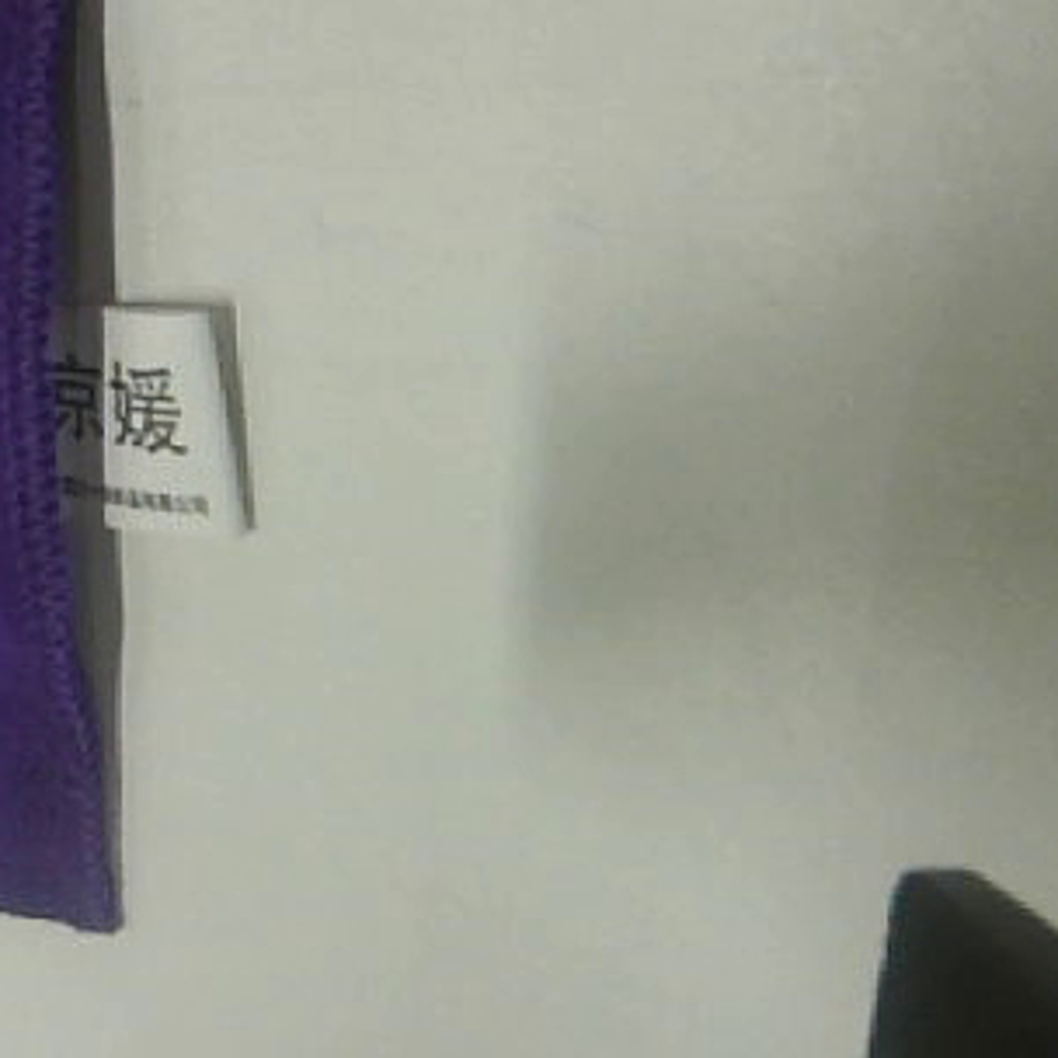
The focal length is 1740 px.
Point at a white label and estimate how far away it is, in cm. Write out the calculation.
Location: (144, 422)
Opposite edges: (134, 308), (156, 529)
Size in pixels = sqrt((156 - 134)^2 + (529 - 308)^2) = 222 px
Physical size ≈ 2.5 cm
Distance from the camera = focal length * physical size / size in pixels = 1740 * 2.5 / 222 = 19.6 cm
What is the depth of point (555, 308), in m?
0.16
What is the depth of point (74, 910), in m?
0.21
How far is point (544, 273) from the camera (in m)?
0.16
